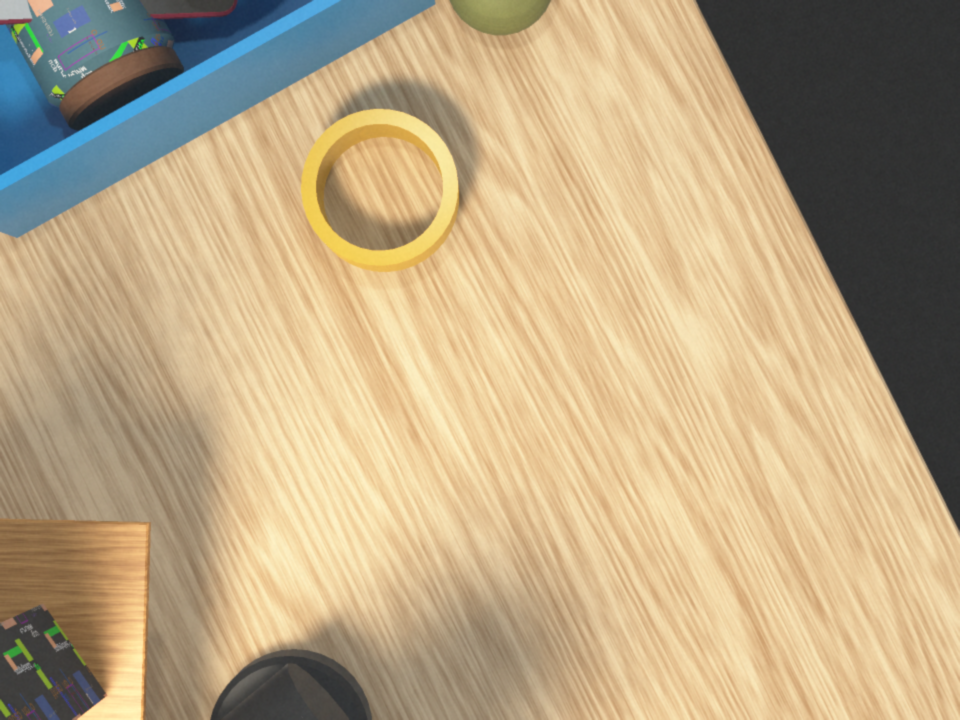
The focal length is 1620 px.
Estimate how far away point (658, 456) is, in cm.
100.7
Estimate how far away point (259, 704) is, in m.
0.890
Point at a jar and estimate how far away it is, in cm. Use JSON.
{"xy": [95, 55], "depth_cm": 92.7}
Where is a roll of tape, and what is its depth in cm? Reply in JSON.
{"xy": [349, 138], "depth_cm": 98.5}
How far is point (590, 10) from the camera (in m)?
1.015
